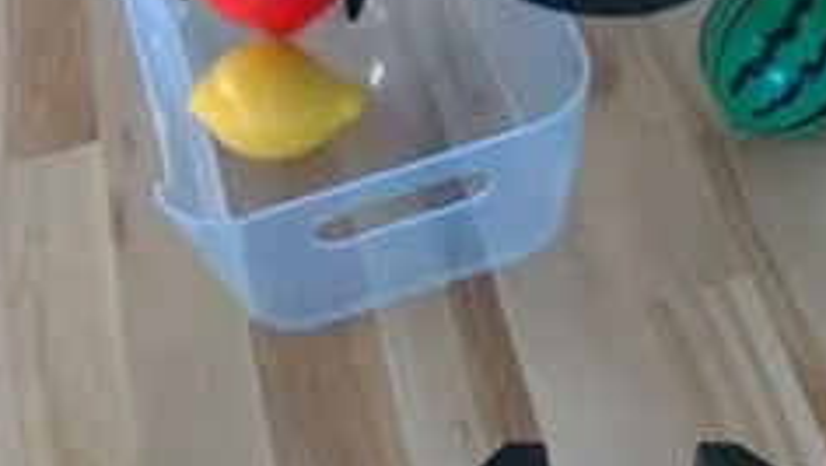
To push the striped green watermelon away from the yellow lemon, should I put my hand on the right or left side of the striped green watermelon, as seen from the camera? Left
If each half of the frame held a separate inventory, which half's inventory, right or left, would contain the yellow lemon? Left
To approach the striped green watermelon, should a gripper at the image's centre head left or right in the picture? Right
